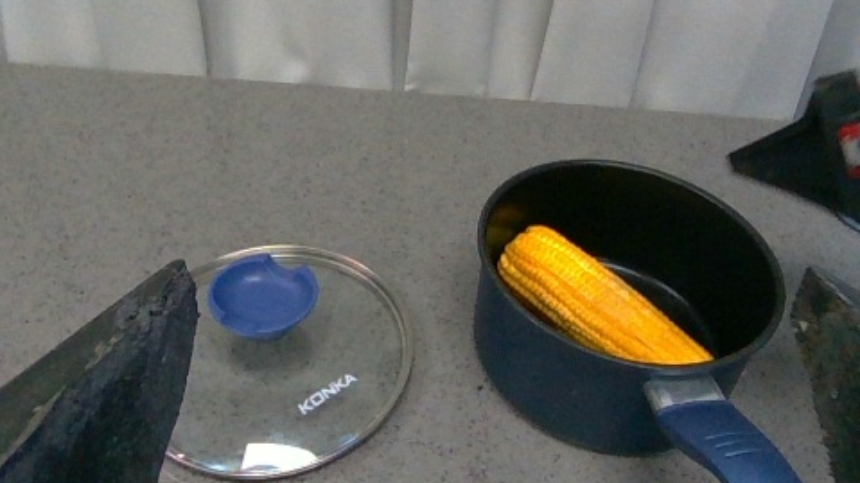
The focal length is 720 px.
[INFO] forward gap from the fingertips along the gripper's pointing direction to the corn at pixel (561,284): 9.6 inches
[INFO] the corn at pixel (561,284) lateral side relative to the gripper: Right
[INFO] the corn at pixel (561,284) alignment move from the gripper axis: Right by 2.8 inches, down by 8.1 inches
